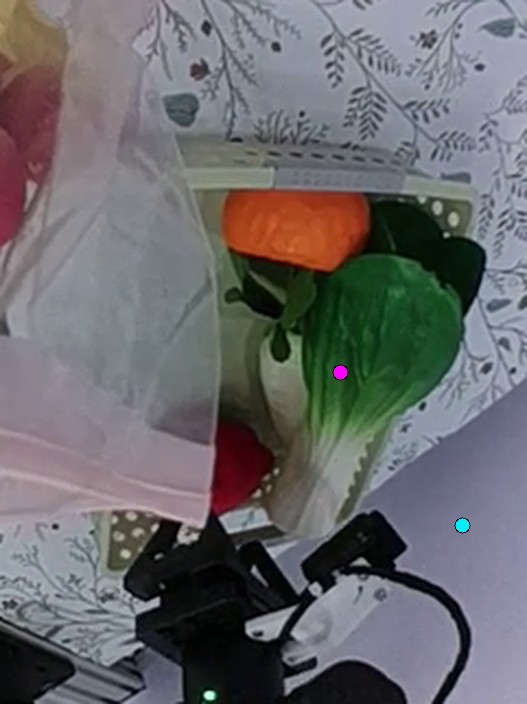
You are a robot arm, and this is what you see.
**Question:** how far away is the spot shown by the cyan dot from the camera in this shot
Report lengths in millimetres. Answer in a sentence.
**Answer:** In camera coordinates, the spot shown by the cyan dot has a depth of 719 millimetres.

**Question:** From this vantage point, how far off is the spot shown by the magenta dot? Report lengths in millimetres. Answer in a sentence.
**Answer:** The distance between the lens and the spot shown by the magenta dot is 435 millimetres.

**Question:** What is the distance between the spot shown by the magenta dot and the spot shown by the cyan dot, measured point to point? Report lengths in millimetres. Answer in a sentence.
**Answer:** The distance separating the spot shown by the magenta dot and the spot shown by the cyan dot is roughly 361 millimetres.

